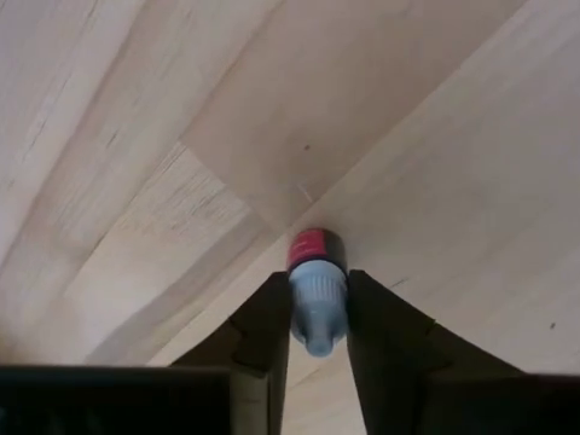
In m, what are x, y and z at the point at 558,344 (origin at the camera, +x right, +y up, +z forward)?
(0.085, -0.041, 0.127)

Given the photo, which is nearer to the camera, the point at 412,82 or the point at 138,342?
the point at 412,82

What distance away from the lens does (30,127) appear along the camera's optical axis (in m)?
0.136

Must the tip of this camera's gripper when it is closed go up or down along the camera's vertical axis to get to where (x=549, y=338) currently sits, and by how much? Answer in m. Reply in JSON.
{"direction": "down", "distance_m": 0.019}

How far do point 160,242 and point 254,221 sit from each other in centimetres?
3.8

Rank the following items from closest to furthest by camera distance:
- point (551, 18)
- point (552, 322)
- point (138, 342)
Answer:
point (551, 18) < point (552, 322) < point (138, 342)

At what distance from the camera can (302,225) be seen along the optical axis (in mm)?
130

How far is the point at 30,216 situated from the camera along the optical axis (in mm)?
149

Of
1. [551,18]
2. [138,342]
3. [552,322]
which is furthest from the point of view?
[138,342]

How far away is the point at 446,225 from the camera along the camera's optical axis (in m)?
0.121

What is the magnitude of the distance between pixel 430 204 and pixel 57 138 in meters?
0.129

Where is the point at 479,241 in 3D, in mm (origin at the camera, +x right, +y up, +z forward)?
(57, -7, 121)

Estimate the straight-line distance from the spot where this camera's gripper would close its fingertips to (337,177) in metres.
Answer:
0.037

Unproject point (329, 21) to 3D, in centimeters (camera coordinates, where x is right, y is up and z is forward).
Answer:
(1.1, 5.5, 10.9)

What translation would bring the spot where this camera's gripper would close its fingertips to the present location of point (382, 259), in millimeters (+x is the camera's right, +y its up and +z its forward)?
(25, 7, 19)

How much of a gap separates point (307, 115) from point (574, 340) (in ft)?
0.359

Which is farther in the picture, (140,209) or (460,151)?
(140,209)

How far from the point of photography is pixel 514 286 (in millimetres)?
124

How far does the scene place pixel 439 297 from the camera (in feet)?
0.425

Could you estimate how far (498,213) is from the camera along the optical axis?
118 mm

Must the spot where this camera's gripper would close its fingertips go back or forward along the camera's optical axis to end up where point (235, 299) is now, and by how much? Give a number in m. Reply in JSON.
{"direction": "forward", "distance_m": 0.035}

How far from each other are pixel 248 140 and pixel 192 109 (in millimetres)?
21

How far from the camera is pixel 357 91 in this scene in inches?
4.47

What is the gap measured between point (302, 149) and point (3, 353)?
0.175 metres

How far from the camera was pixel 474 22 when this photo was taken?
0.103 meters

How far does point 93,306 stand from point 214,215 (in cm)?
7.1

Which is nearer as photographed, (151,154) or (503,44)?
(503,44)
